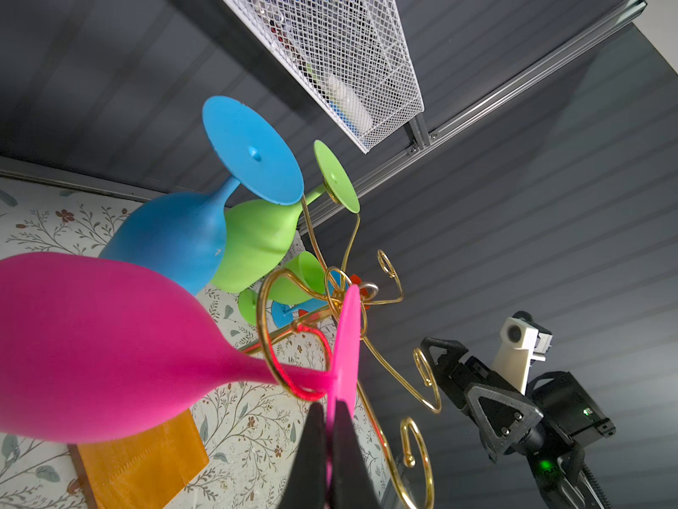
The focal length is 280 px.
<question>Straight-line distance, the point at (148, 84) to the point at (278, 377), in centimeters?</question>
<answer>41.2 centimeters</answer>
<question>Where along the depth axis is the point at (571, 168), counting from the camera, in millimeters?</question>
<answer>699 millimeters</answer>
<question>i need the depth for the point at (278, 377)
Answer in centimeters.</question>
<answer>11.0 centimeters</answer>
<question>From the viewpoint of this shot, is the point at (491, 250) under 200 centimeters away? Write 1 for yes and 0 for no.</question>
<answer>1</answer>
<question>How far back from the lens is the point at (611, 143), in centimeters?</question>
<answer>67.1 centimeters</answer>
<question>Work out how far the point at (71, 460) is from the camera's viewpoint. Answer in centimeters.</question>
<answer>27.5 centimeters</answer>
